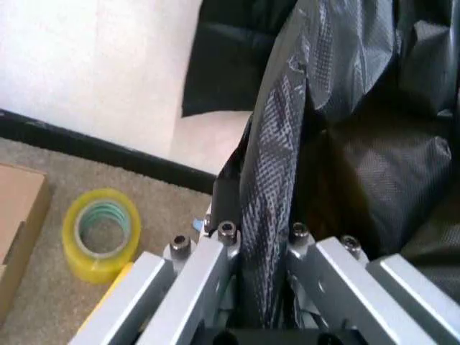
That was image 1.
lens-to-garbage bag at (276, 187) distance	9.0 cm
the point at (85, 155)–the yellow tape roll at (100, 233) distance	13.6 cm
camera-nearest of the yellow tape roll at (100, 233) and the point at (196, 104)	the point at (196, 104)
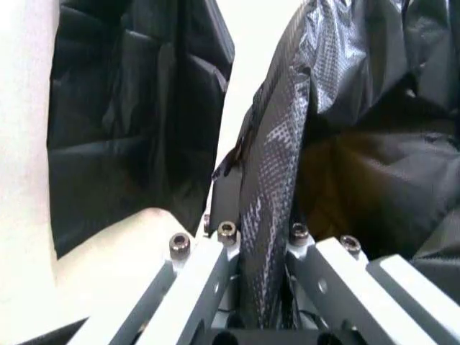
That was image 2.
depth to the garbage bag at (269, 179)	9.2 cm
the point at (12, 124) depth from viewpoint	29.3 cm
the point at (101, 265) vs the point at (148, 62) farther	the point at (101, 265)
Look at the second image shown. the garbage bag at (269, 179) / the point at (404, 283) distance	4.8 cm
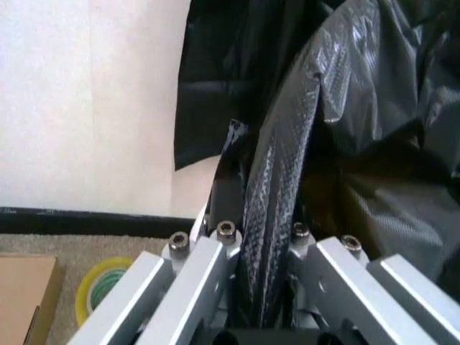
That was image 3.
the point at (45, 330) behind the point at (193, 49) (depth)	6.3 cm
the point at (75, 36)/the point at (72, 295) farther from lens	the point at (72, 295)
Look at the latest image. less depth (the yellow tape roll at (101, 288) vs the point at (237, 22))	the point at (237, 22)
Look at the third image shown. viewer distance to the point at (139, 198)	49.4 cm
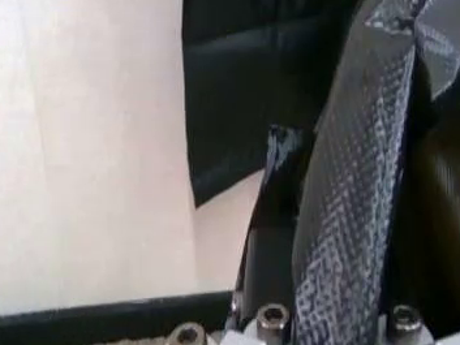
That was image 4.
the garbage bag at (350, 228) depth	8.9 cm
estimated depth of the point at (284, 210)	13.7 cm
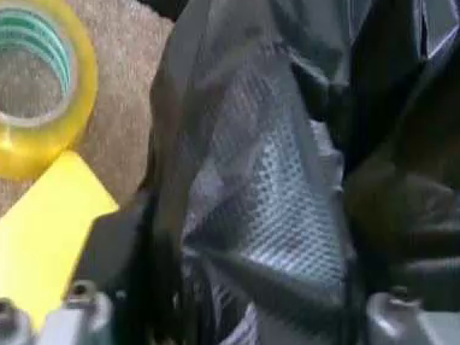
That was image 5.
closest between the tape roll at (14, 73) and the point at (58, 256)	the point at (58, 256)
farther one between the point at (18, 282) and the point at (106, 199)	the point at (106, 199)
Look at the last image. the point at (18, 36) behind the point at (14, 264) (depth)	5.8 cm
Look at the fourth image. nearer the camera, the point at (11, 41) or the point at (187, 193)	the point at (11, 41)
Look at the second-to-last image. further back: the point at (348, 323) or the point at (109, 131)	the point at (109, 131)
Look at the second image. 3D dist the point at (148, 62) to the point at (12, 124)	18.6 cm
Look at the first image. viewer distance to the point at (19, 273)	34.1 cm
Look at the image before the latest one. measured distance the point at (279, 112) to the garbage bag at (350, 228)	32.3 cm
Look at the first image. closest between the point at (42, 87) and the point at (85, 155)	the point at (42, 87)
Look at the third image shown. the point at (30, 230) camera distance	46.7 cm
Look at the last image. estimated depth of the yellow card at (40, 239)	28.3 cm
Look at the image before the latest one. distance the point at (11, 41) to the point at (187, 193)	19.3 cm
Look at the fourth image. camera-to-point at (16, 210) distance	44.7 cm
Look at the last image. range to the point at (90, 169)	31.6 cm
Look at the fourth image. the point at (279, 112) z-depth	40.7 cm
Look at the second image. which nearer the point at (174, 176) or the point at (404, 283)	the point at (404, 283)
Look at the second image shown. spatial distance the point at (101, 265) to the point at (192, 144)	24.3 cm
